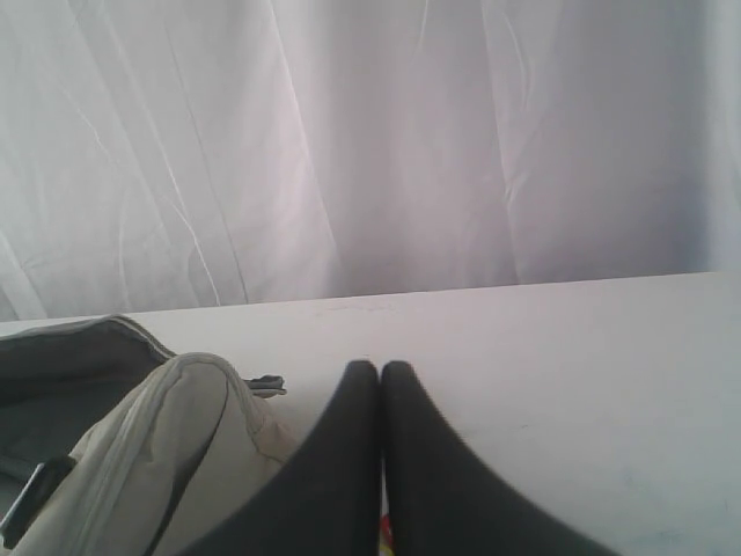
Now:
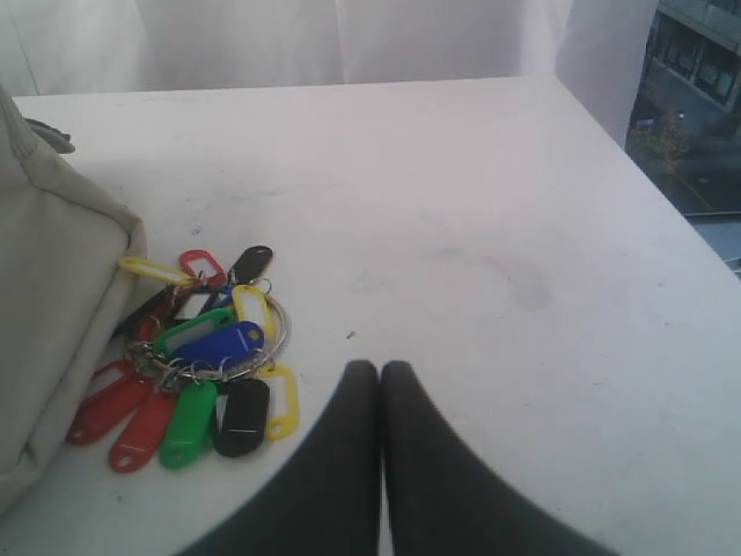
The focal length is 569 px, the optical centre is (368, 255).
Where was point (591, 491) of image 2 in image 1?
out of view
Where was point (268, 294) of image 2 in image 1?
out of view
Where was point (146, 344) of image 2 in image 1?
out of view
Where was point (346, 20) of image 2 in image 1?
[519, 225]
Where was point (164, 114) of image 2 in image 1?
[352, 324]
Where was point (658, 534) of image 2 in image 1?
out of view
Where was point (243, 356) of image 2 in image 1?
out of view
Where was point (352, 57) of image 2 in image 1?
[524, 256]
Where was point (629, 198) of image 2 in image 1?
out of view
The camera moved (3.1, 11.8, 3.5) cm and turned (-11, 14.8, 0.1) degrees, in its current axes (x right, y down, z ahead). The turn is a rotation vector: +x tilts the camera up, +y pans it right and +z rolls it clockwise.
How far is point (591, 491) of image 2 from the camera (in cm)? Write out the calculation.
In image 1: out of view, so can't triangulate
Depth ≈ 27.1 cm
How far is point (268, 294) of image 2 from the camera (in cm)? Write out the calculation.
In image 1: out of view, so can't triangulate
Depth ≈ 39.6 cm
